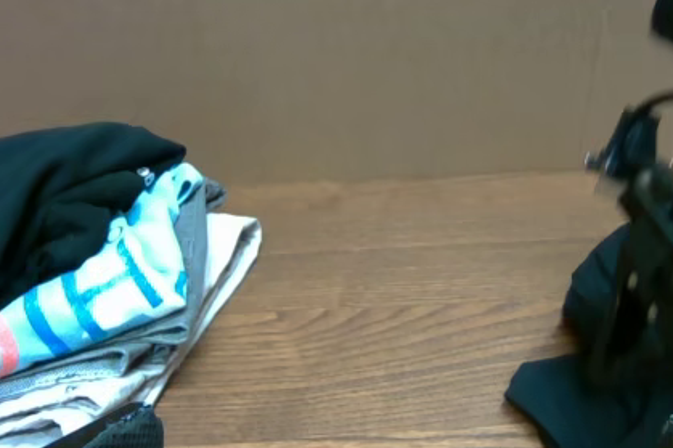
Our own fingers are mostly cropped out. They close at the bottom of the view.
Which side would I find the folded garments at (39, 275) on relative to my fingers, left or right? Reply in plain English.
Should be left.

What is the projected distance from the fingertips to the folded garments at (39, 275) along the approach direction? Reply in plain English.
Roughly 203 millimeters.

